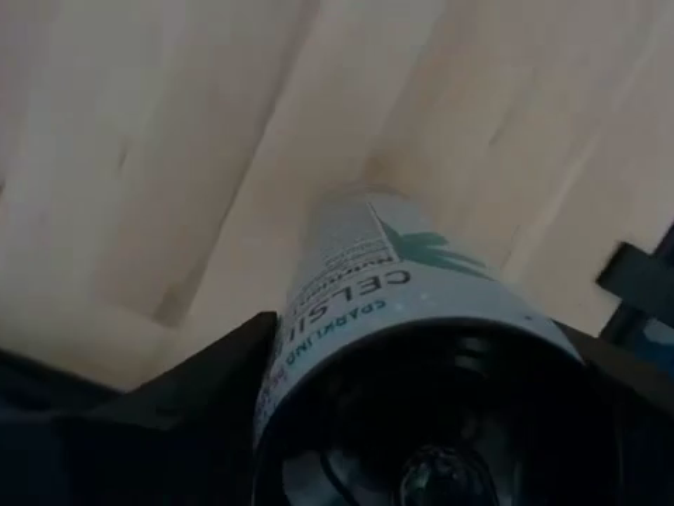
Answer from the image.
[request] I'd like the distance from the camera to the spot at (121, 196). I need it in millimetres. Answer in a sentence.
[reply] The z-distance from the camera to the spot at (121, 196) is 213 mm.
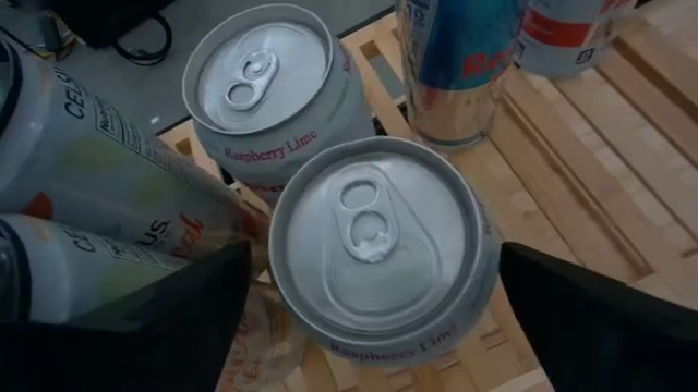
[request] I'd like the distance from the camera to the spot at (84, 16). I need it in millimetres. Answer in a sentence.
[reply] The z-distance from the camera to the spot at (84, 16) is 1739 mm.
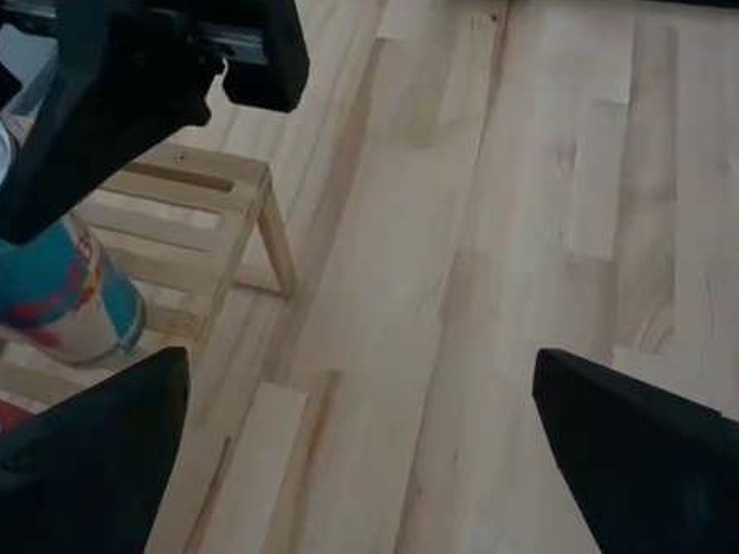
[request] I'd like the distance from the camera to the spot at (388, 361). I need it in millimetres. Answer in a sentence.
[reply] The z-distance from the camera to the spot at (388, 361) is 459 mm.
